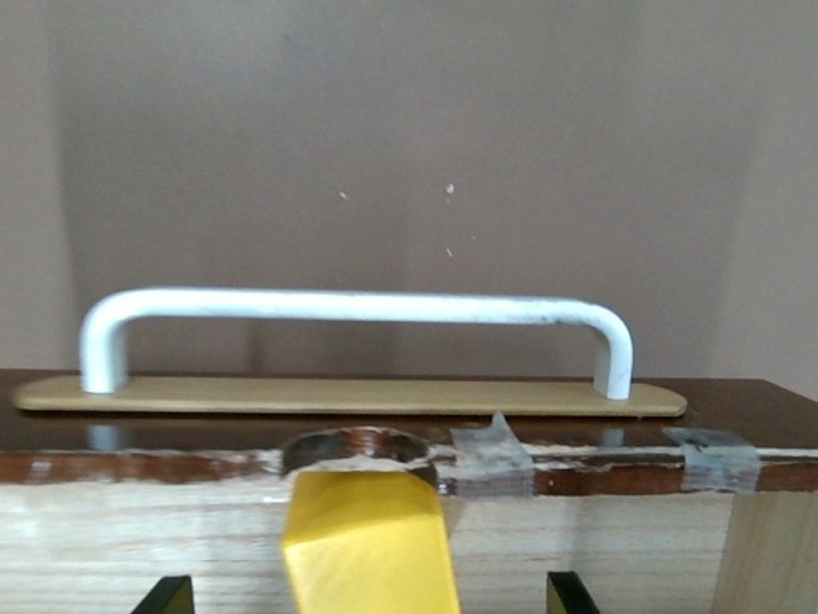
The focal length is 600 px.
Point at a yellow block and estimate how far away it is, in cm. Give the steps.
Position in the image: (368, 560)
Endpoints: (289, 576), (448, 545)
Span in the image = √((448 − 289)² + (576 − 545)²) = 162 px
Actual span ≈ 4.7 cm
Distance = focal length × actual span ÷ span in the image = 600 × 4.7 ÷ 162 = 17.4 cm
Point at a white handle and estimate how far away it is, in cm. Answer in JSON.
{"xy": [104, 344], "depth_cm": 16.9}
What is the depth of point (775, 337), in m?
0.34
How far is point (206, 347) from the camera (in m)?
0.32
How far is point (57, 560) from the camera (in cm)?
21.9
